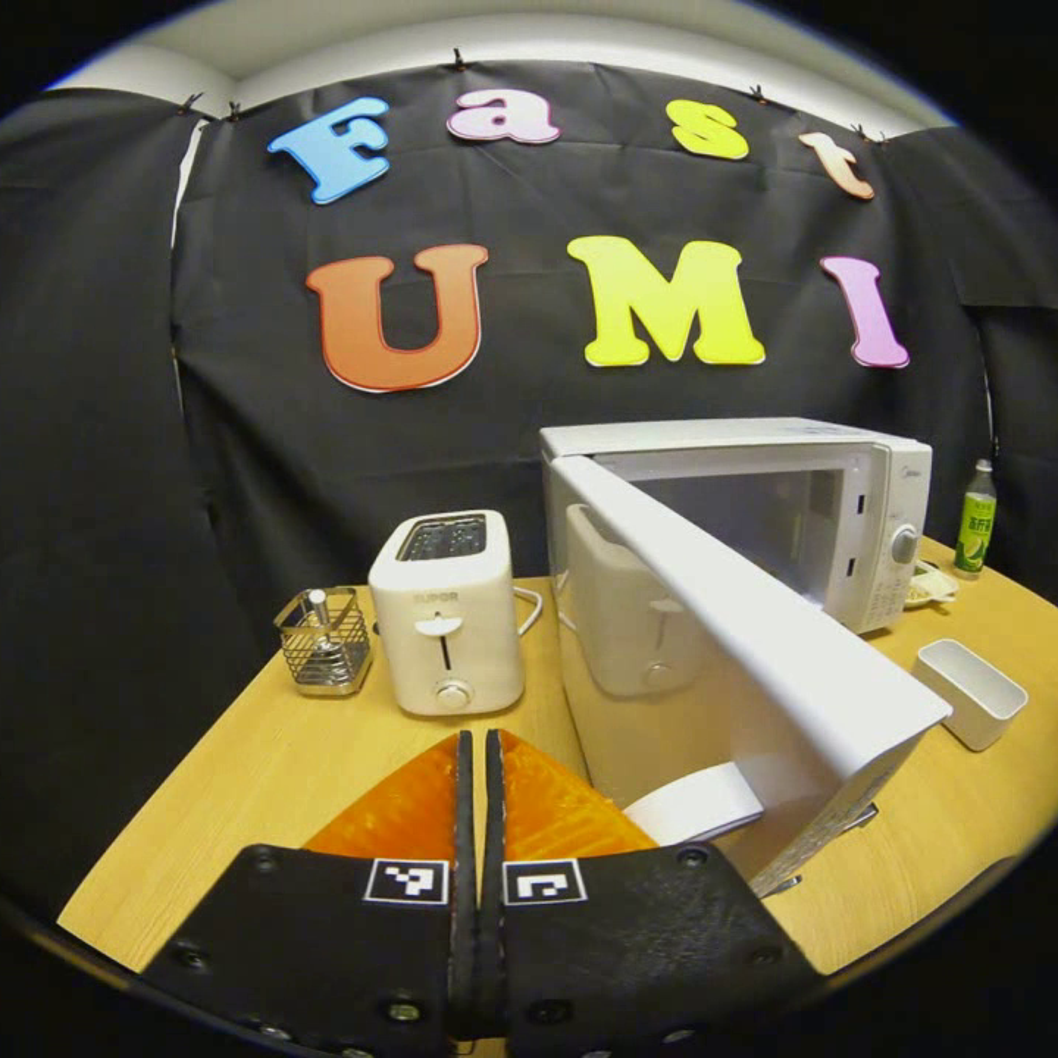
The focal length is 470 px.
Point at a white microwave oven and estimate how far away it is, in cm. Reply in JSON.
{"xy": [819, 485], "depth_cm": 41.0}
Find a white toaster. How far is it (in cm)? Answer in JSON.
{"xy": [444, 610], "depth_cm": 35.8}
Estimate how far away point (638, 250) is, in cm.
66.9
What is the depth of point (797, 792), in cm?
7.1
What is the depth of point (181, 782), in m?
0.280
